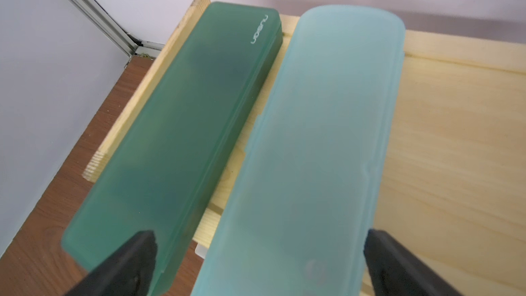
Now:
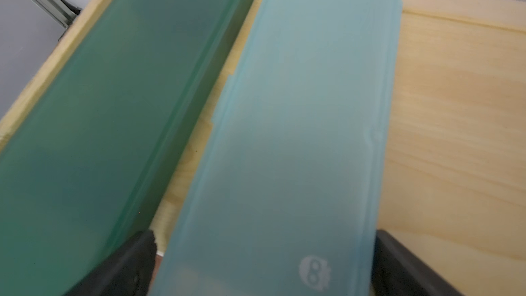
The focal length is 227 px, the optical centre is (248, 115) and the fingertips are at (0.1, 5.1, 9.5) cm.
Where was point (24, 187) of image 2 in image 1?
[120, 193]
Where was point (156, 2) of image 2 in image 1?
[205, 55]
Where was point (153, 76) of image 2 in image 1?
[202, 114]
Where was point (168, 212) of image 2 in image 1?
[212, 218]
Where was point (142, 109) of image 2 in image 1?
[195, 140]
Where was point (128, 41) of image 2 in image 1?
[184, 86]
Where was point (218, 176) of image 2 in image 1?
[248, 195]
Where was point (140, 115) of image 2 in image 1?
[194, 144]
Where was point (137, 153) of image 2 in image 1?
[191, 173]
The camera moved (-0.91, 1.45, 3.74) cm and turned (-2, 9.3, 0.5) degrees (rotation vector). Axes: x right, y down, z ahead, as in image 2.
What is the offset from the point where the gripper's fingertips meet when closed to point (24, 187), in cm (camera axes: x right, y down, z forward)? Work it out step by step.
Same point in image 1: (120, 193)
Lens distortion: small
Corrected for the turn = (120, 193) rotated by (2, -9.3, -0.5) degrees = (69, 194)
Shift in x = 69 - 24 = 45 px
Pixels from centre = 69 - 248 = -179 px
Depth = (focal length * move right - pixels from centre * move ahead) / shift = (227 * (-0.91) - (-179) * 3.74) / 45 = (-206.57 - (-669.46)) / 45 = 462.89 / 45 = 10.3 cm
Right of the camera ~ -10.2 cm
Down from the camera ~ 3.1 cm
From the fingertips = (right, down, depth) - fingertips = (-10.2, 3.1, 10.3) - (0.1, 5.1, 9.5) = (-10.3, -2.0, 0.8) cm
Between the fingers? no
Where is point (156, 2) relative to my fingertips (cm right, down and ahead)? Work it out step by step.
Same point in image 1: (205, 55)
Lens distortion: small
Corrected for the turn = (205, 55) rotated by (2, -9.3, -0.5) degrees = (164, 44)
Shift in y = 44 - 2 = 42 px
Pixels from centre = 44 - 115 = -71 px
Depth = (focal length * move down - pixels from centre * move ahead) / shift = (227 * 1.45 - (-71) * 3.74) / 42 = (329.15 - (-265.54)) / 42 = 594.69 / 42 = 14.2 cm
Right of the camera ~ -5.8 cm
Down from the camera ~ -6.6 cm
From the fingertips = (right, down, depth) - fingertips = (-5.8, -6.6, 14.2) - (0.1, 5.1, 9.5) = (-5.9, -11.7, 4.7) cm
Between the fingers? no
